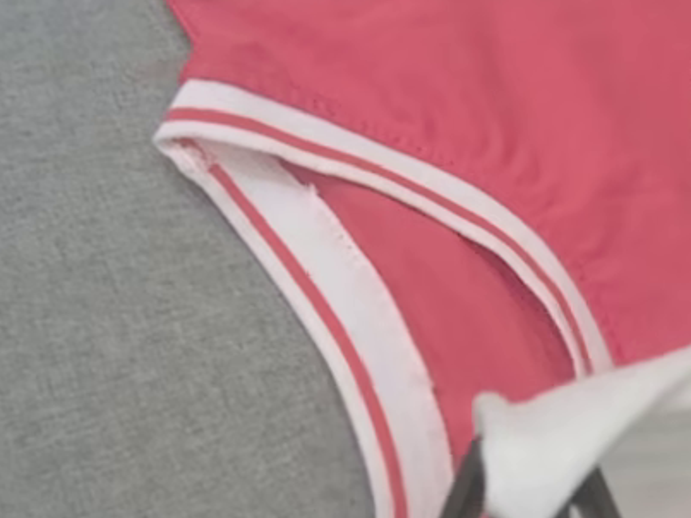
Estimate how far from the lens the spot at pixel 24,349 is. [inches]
8.0 in

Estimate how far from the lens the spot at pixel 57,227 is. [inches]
8.6 in

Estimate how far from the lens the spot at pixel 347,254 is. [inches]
8.6 in

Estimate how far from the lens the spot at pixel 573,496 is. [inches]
3.4 in

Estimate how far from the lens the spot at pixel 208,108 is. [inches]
8.9 in

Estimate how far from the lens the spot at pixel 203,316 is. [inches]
8.3 in

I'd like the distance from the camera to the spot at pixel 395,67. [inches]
9.9 in

